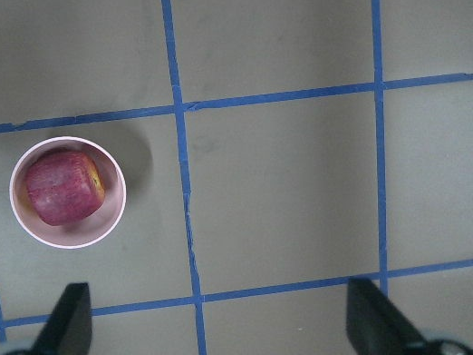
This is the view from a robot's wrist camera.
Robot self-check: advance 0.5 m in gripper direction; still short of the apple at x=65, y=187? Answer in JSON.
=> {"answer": false}
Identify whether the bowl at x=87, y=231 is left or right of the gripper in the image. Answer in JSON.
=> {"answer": "left"}
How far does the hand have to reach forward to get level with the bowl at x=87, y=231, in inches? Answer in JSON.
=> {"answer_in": 11.3}
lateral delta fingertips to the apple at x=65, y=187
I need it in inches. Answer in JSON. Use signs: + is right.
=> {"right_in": -5.3}
